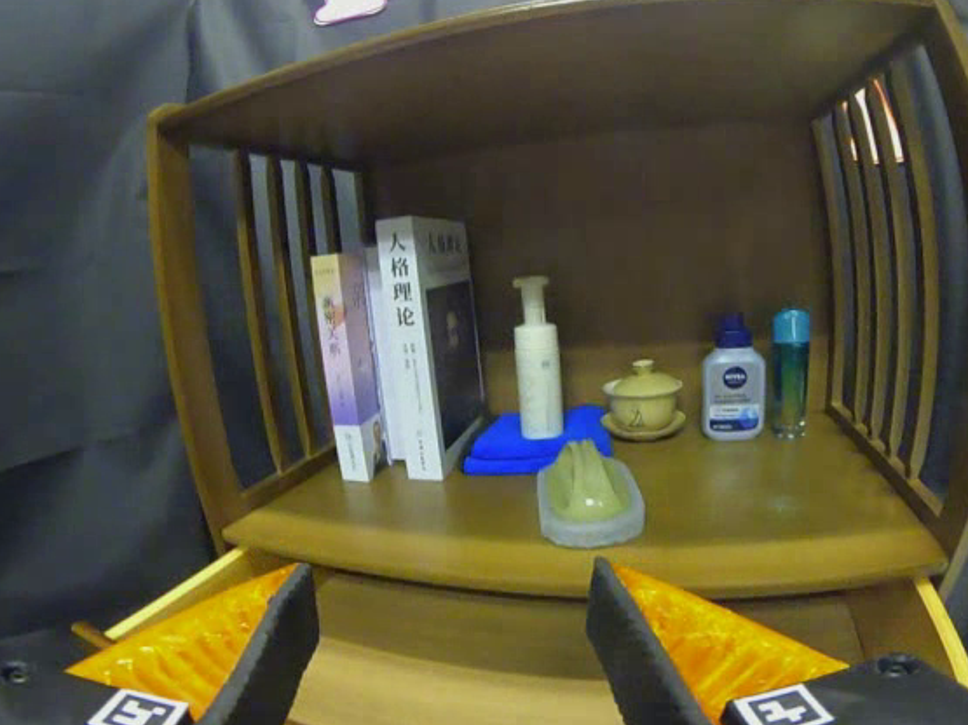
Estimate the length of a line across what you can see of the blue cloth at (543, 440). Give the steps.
Real size ≈ 13.3 cm
Opposite edges: (469, 450), (609, 433)
Size in the image = √((609 − 469)² + (450 − 433)²) = 141 px
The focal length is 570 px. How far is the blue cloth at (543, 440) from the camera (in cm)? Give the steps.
Distance = focal length × real size ÷ size in the image = 570 × 13.3 ÷ 141 = 53.8 cm
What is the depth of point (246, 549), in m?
0.402
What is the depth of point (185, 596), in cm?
33.5
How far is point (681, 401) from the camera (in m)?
0.601
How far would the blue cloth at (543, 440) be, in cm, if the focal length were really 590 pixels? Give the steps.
Distance = focal length × real size ÷ size in the image = 590 × 13.3 ÷ 141 = 55.7 cm
